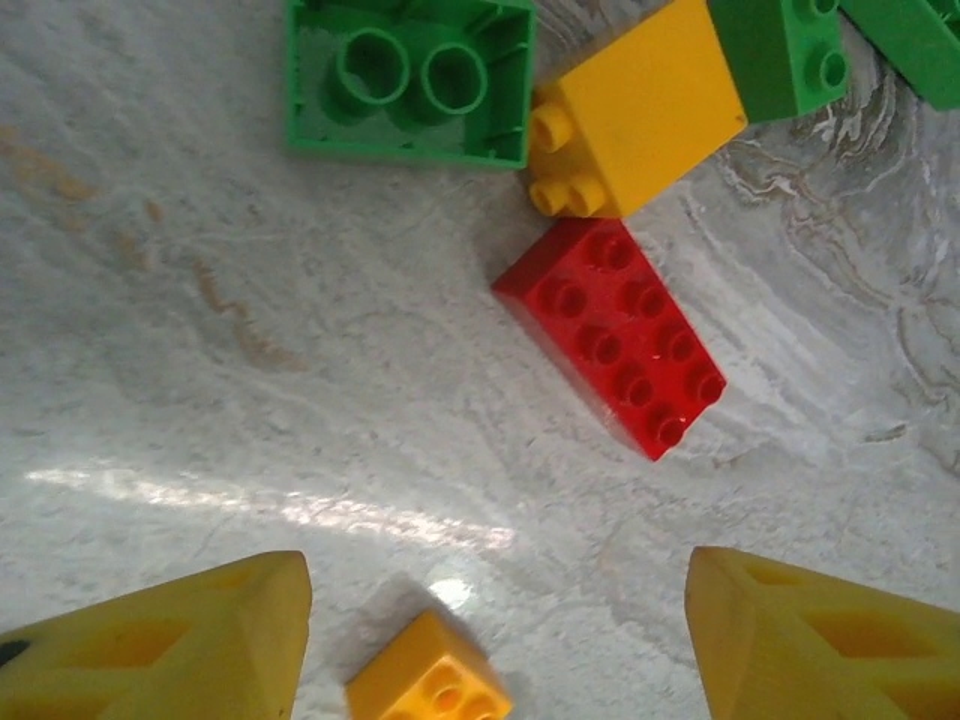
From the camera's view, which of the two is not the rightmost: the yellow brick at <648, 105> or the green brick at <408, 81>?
the green brick

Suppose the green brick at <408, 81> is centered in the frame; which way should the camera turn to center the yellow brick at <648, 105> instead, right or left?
right

